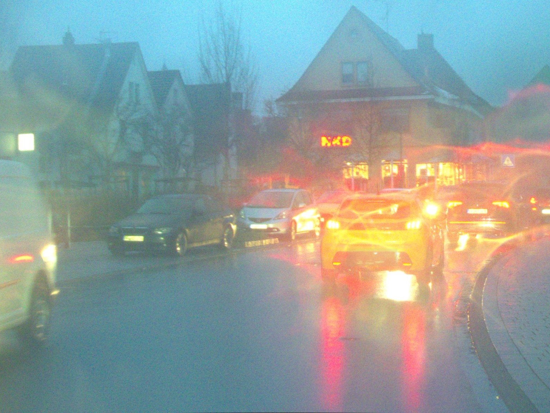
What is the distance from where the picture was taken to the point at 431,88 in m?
74.4

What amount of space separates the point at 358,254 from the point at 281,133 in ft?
92.0

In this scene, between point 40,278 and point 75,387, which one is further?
point 40,278

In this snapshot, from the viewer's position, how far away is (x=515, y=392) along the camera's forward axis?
8757 millimetres

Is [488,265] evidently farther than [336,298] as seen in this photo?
Yes

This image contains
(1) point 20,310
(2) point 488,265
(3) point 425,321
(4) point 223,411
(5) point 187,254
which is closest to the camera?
(4) point 223,411

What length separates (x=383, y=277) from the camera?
17.6 metres

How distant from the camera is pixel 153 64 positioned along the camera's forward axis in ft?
247

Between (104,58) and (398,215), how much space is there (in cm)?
5815

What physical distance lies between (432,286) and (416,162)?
57.8m

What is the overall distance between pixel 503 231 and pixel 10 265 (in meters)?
21.3

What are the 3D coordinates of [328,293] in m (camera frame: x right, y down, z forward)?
(0.79, 1.29, 17.58)

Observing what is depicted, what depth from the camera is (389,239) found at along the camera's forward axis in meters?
17.6

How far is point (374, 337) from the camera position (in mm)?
17568

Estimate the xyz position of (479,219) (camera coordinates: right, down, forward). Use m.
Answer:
(5.25, 0.33, 30.19)

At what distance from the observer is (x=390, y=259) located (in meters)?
17.6

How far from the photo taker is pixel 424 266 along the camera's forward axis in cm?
1751

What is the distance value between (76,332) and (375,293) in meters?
6.51

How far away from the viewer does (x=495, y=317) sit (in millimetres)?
13313

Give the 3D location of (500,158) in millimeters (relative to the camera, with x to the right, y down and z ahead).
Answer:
(12833, -2691, 67070)

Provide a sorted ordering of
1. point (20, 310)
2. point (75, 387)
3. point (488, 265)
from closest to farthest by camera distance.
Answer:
1. point (75, 387)
2. point (20, 310)
3. point (488, 265)

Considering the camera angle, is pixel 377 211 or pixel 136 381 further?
pixel 377 211

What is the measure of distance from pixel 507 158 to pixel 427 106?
30.0 ft
